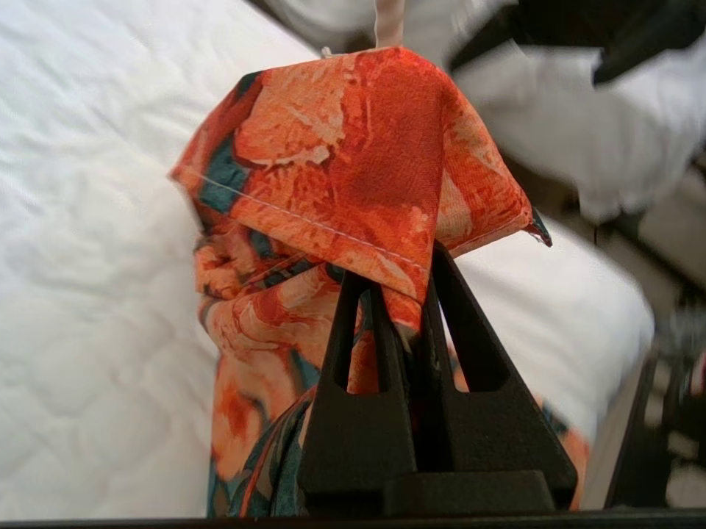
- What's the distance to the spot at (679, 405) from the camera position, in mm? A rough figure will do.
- 496mm.
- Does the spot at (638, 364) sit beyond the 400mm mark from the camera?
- Yes.
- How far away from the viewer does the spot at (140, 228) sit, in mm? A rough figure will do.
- 491mm.
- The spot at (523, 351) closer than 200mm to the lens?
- No.
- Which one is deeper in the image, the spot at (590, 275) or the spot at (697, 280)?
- The spot at (697, 280).
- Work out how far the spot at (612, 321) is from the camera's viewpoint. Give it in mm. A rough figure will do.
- 563mm.
